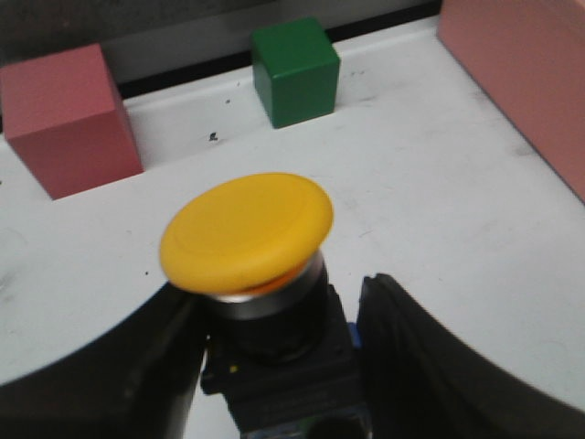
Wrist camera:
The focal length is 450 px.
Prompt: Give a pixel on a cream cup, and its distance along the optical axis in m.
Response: I don't see the cream cup anywhere in the frame.

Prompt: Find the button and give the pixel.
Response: (248, 230)

